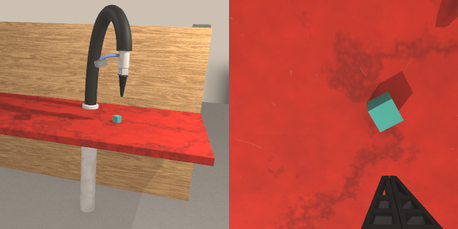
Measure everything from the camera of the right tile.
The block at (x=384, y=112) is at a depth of 23.6 cm.
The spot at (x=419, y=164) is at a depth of 29.1 cm.
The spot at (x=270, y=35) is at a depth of 23.9 cm.
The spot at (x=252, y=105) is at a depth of 26.9 cm.
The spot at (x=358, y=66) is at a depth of 24.7 cm.
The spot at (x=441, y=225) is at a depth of 32.8 cm.
